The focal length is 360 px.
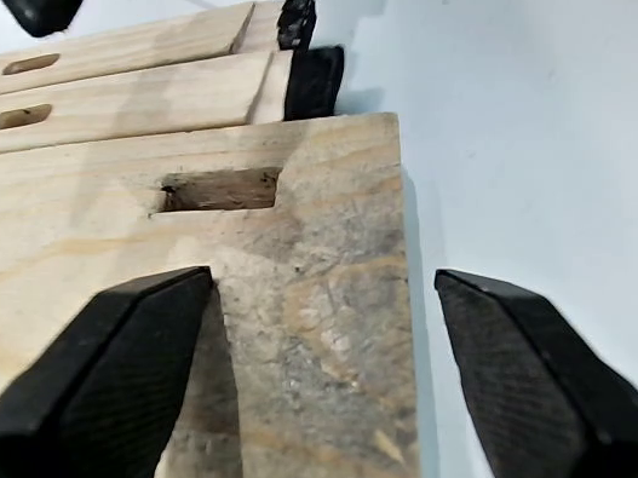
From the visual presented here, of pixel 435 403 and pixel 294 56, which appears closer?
pixel 435 403

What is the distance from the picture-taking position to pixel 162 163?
11.8cm

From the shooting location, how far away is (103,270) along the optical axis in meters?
0.103

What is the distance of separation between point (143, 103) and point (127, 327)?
4.40 inches

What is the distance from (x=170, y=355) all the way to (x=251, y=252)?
0.109ft

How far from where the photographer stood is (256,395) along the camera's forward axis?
8.1 centimetres

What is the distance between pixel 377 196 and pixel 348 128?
26mm

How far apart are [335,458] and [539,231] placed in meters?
0.090

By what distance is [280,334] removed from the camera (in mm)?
86

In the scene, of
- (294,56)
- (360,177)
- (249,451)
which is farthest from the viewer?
(294,56)

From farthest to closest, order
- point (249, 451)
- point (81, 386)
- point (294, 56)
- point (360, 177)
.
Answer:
point (294, 56) > point (360, 177) > point (249, 451) > point (81, 386)

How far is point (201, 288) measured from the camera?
9.1 centimetres

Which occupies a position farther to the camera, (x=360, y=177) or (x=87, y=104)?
(x=87, y=104)

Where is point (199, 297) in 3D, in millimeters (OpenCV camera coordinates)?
(-30, 14, 90)

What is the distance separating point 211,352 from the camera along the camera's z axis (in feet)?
0.289

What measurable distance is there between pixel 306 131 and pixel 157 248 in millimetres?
56

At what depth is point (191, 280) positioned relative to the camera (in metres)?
0.086

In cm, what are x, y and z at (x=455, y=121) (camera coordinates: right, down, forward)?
(5.2, -4.5, 14.2)

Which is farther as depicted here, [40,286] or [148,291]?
[40,286]

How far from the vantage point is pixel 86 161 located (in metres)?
0.125

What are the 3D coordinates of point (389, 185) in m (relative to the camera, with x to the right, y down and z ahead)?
(0.019, -0.014, 0.100)

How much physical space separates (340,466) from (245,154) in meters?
0.087

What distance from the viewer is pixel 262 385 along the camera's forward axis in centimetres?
8.1
